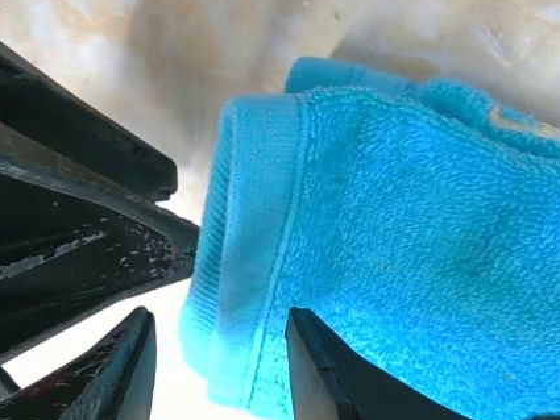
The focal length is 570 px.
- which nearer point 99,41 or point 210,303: point 210,303
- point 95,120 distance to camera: 15.7 cm
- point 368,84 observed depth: 14.5 cm
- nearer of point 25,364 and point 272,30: point 272,30
